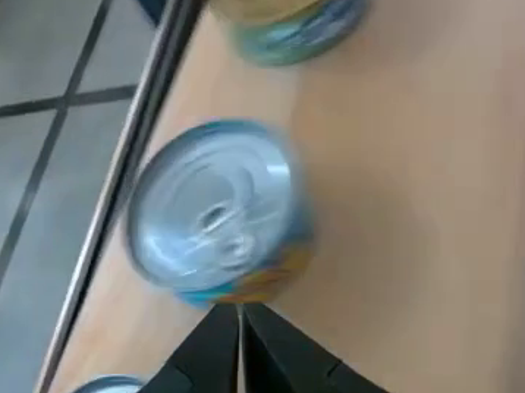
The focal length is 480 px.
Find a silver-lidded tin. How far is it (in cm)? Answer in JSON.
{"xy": [217, 225], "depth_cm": 20.2}
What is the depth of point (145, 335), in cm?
23.6
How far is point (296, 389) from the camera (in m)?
0.066
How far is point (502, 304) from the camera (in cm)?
20.7
